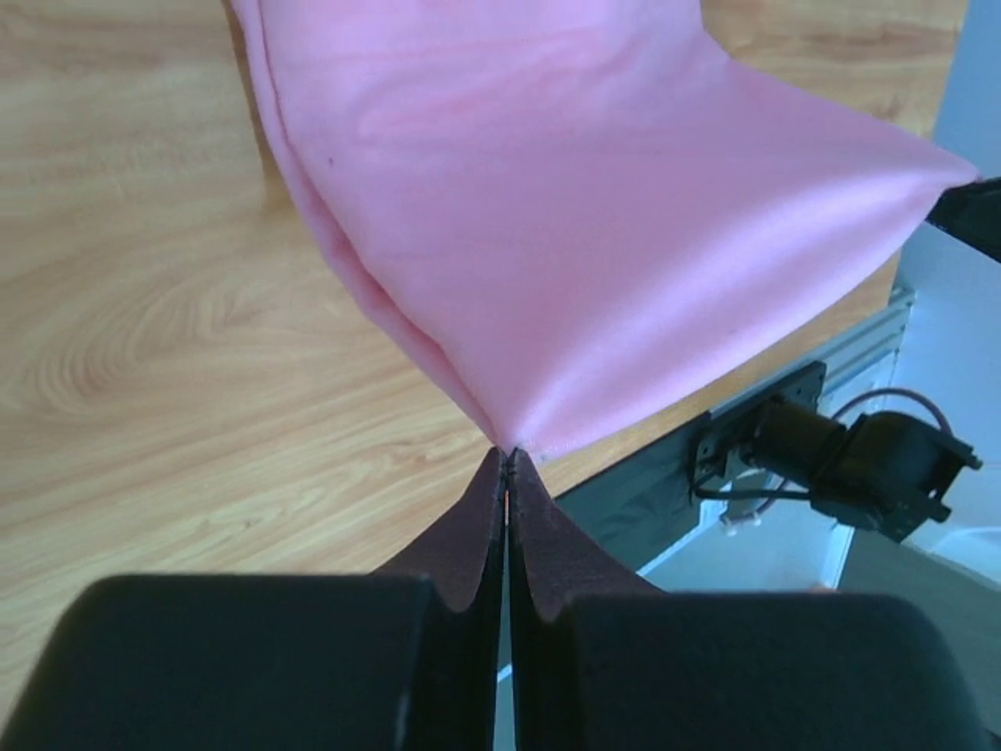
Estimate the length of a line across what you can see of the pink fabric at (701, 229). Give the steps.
Real size ≈ 22.3 cm
Edges: (313, 229), (912, 229)
Size in pixels = 912 − 313 = 599 px
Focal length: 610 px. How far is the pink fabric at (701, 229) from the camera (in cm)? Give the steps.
Distance = focal length × real size ÷ size in pixels = 610 × 22.3 ÷ 599 = 22.7 cm
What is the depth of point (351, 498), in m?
0.294
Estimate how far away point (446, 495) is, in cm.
33.4
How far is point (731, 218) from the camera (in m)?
0.195
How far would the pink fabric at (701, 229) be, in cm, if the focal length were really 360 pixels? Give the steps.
Distance = focal length × real size ÷ size in pixels = 360 × 22.3 ÷ 599 = 13.4 cm
